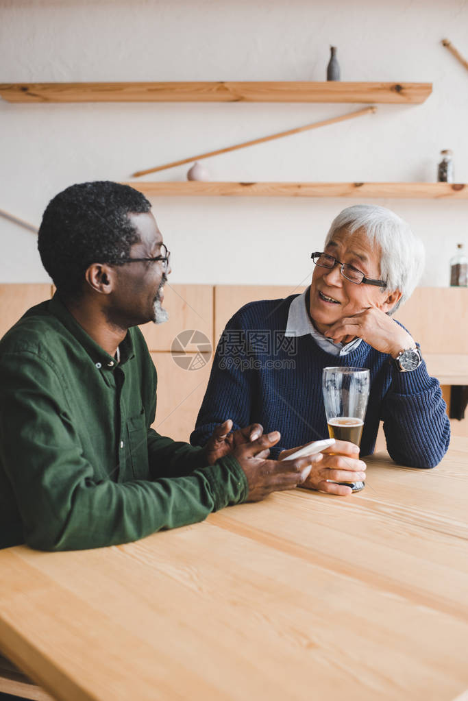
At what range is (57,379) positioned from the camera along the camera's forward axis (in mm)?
938

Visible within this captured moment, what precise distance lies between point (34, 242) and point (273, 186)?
1486mm

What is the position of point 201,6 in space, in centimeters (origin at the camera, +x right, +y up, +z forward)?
(-19, 200, 334)

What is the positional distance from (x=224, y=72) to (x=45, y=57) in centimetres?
107

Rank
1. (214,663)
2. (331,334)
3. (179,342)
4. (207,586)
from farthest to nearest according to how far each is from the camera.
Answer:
(179,342)
(331,334)
(207,586)
(214,663)

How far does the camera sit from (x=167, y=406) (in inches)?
96.0

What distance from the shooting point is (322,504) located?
3.25ft

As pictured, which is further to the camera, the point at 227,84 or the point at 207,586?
the point at 227,84

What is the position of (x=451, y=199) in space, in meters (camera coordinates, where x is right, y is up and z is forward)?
(1.29, 0.90, 3.41)

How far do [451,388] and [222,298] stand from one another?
131 centimetres

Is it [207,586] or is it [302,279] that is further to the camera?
[302,279]

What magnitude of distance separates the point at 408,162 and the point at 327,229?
0.61 metres

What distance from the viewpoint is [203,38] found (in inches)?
132

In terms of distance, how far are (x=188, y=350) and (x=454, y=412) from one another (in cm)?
144

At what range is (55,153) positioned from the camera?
3457mm

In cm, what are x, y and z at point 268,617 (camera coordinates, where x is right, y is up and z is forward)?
(4, -28, 61)

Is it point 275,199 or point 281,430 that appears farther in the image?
point 275,199

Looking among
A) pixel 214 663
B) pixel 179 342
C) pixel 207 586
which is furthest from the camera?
pixel 179 342

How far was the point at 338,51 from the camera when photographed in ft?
11.0

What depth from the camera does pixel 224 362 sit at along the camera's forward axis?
1539mm

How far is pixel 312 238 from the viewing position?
345 cm

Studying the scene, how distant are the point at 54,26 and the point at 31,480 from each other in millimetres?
3432

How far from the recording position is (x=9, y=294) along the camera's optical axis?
10.7ft
